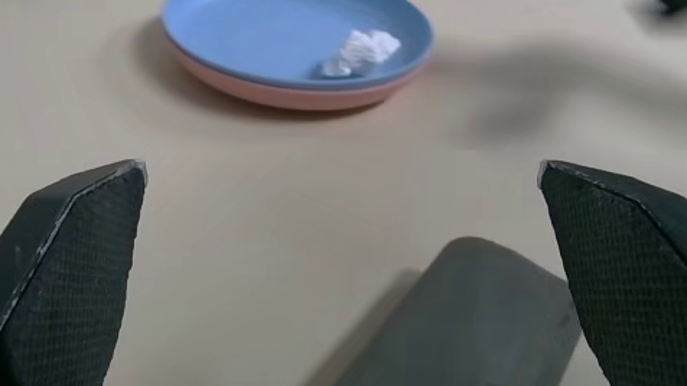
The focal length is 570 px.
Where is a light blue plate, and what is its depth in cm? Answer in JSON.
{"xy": [264, 25], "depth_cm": 44.2}
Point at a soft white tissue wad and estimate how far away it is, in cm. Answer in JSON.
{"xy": [367, 48], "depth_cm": 39.9}
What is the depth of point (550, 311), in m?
0.206
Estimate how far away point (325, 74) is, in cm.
38.4
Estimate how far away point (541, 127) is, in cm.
36.1
